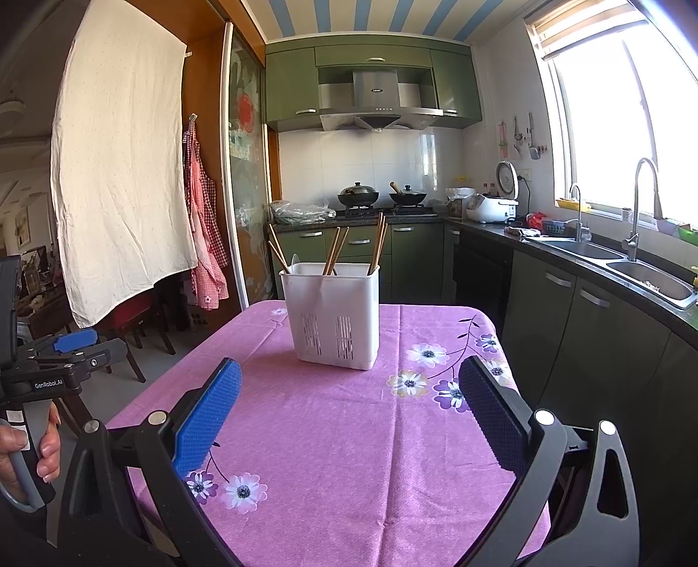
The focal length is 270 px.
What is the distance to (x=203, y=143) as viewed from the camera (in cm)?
115.9

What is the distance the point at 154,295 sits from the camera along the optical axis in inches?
64.20

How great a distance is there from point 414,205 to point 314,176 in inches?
35.81

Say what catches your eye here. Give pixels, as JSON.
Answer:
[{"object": "stove", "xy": [387, 211]}]

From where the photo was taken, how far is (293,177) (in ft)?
7.323

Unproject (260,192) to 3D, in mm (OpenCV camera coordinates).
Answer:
(-624, -689, 1794)

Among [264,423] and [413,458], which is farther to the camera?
[264,423]

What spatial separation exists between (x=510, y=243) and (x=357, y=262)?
1136 mm

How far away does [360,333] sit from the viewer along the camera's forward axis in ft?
1.277

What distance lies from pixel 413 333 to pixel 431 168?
218.4cm

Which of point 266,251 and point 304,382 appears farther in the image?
point 266,251

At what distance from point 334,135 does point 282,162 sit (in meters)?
0.530

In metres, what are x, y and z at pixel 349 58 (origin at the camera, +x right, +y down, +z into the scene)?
(0.026, -1.812, 1.546)

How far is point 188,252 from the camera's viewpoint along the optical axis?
47.44 inches

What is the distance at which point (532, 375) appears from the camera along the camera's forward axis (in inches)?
34.19

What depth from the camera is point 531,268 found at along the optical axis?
0.877 meters

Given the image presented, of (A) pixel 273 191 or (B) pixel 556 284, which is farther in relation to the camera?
(A) pixel 273 191

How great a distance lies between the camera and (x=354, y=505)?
19.9cm
